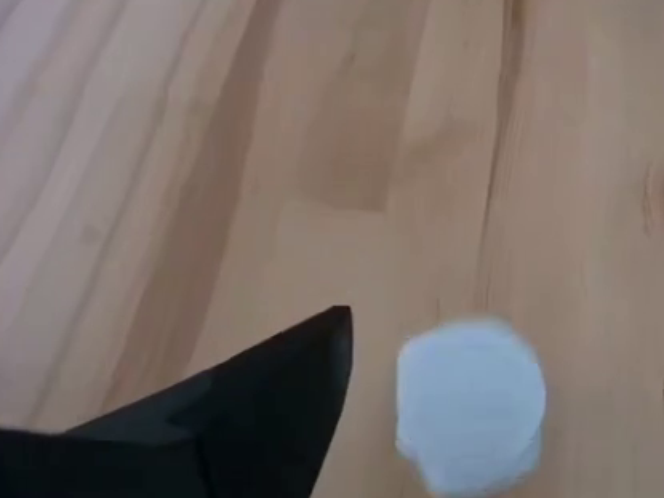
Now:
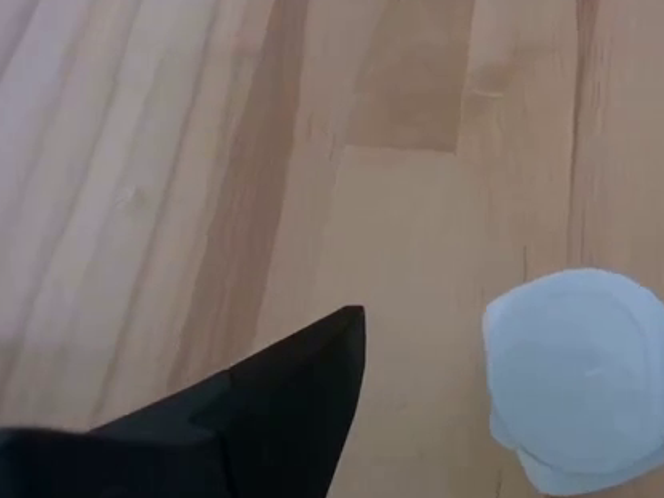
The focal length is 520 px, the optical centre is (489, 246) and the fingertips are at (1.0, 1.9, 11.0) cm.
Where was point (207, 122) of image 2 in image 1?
[159, 165]
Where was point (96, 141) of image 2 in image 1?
[47, 173]
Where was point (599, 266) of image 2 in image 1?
[500, 314]
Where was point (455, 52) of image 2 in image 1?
[393, 120]
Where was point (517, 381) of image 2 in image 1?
[422, 403]
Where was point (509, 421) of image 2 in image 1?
[411, 439]
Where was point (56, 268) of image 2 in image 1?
out of view
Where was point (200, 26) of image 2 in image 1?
[159, 76]
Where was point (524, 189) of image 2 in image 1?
[441, 245]
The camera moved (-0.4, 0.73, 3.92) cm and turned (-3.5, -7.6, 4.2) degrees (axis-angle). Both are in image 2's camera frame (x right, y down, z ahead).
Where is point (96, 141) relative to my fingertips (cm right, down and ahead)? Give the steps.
Same point in image 1: (47, 173)
Lens distortion: small
With the camera's turn undone = (47, 173) rotated by (3.5, 7.6, -4.2) degrees = (147, 176)
Shift in x = 147 - 96 = 51 px
Pixels from centre = 147 - 489 = -342 px
Depth = (focal length * move right - pixels from centre * move ahead) / shift = (520 * (-0.4) - (-342) * 3.92) / 51 = (-208 - (-1340.64)) / 51 = 1132.64 / 51 = 22.2 cm
Right of the camera ≈ -17.0 cm
Down from the camera ≈ -4.6 cm
From the fingertips = (right, down, depth) - fingertips = (-17.0, -4.6, 22.2) - (1.0, 1.9, 11.0) = (-18.0, -6.5, 11.2) cm
Between the fingers? no
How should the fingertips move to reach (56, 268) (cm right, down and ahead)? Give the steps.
Same point in image 1: out of view, so can't triangulate
Depth by eye ≈ 20.0 cm
Right of the camera ≈ -16.9 cm
Down from the camera ≈ 0.8 cm
From the fingertips = (right, down, depth) - fingertips = (-16.9, 0.8, 20.0) - (1.0, 1.9, 11.0) = (-17.9, -1.1, 9.0) cm
Between the fingers? no
